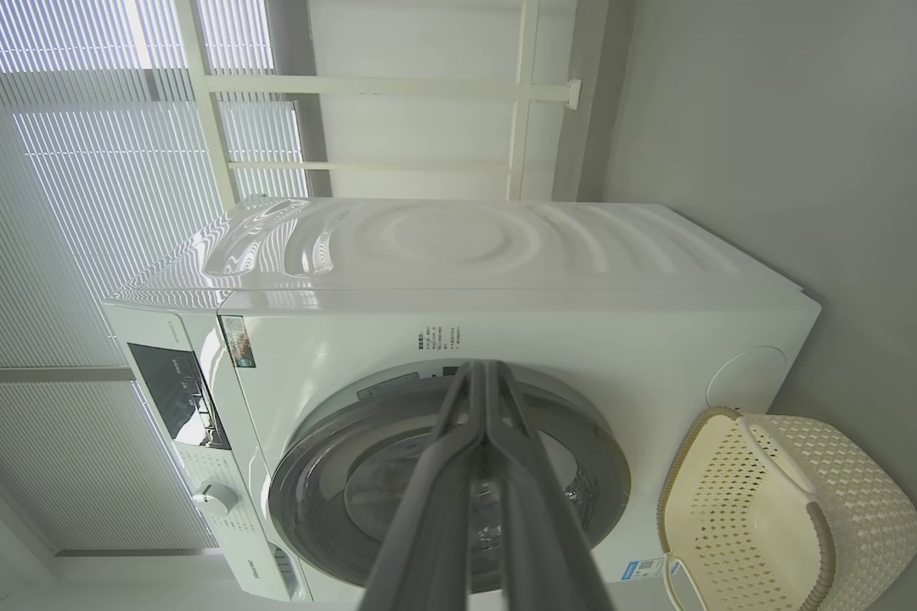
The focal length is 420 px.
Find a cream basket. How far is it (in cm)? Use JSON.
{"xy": [779, 518], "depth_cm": 59.3}
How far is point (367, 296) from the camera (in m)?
0.470
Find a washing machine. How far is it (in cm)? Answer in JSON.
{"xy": [526, 279], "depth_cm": 52.9}
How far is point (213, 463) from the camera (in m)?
0.553
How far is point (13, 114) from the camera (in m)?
1.350
